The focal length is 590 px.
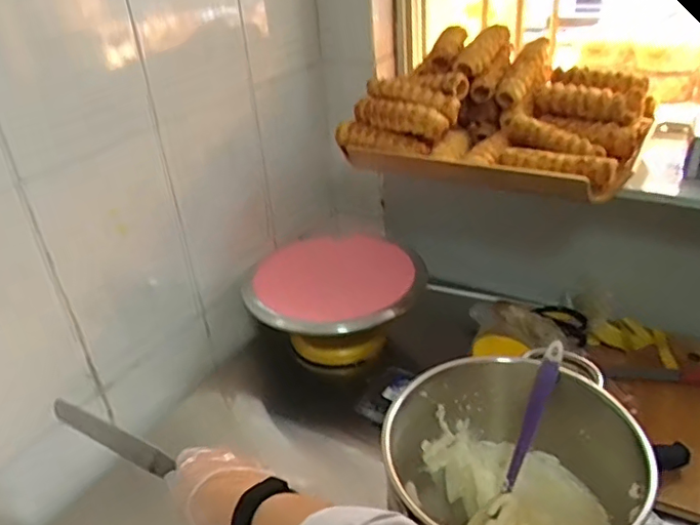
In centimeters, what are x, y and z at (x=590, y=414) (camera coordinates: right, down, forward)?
(24.1, 15.3, 59.3)

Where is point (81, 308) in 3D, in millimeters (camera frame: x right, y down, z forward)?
(-336, 57, 739)

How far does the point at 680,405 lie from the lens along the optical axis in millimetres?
803

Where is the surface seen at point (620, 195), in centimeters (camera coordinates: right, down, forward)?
(36.8, -9.1, 80.3)

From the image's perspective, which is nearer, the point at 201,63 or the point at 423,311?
the point at 201,63

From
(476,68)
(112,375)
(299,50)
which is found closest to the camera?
(112,375)

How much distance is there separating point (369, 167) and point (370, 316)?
0.921ft

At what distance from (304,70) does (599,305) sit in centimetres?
63.5

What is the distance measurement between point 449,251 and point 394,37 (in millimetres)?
386

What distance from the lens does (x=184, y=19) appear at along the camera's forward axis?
2.524 ft

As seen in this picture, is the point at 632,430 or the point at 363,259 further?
the point at 363,259

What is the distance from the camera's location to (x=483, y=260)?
1.051 m

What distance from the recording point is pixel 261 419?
40.75 inches

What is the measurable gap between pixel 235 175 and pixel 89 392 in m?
0.379

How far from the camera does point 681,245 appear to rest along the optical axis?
80.5 cm

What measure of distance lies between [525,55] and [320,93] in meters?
0.360

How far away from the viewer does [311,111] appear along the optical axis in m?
1.085

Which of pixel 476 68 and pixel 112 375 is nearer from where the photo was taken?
pixel 112 375

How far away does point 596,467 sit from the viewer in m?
0.602

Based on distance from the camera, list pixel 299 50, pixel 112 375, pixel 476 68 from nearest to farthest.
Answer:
pixel 112 375 → pixel 476 68 → pixel 299 50

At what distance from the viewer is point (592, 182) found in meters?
0.732

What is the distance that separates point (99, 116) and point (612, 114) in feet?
2.223

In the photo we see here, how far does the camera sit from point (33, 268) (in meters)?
0.672
